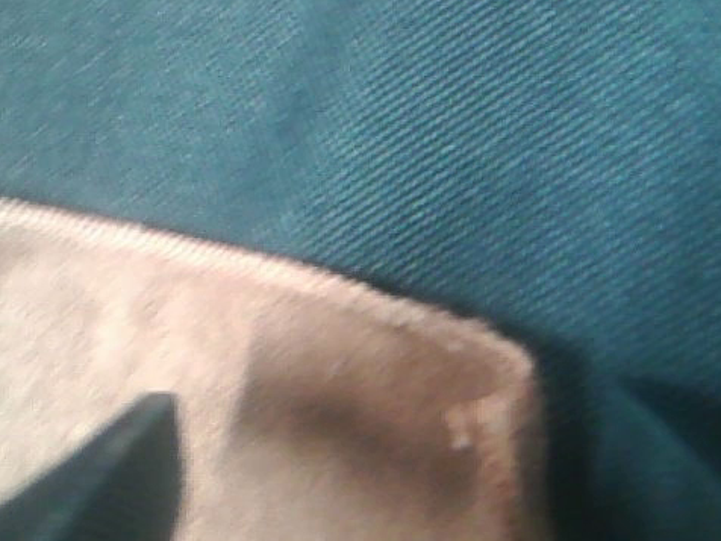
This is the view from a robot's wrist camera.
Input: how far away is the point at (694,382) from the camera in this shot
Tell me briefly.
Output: Looks like 112 millimeters.
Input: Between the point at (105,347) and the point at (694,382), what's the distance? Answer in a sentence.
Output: My estimate is 107 millimeters.
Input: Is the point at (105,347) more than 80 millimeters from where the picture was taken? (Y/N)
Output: Y
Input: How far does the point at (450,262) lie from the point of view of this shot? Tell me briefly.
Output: Around 127 millimeters.
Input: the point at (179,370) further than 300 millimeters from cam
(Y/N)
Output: N
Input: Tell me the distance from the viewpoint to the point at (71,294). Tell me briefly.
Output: About 155 millimeters from the camera.
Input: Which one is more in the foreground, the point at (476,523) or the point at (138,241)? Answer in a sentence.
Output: The point at (476,523) is nearer the lens.
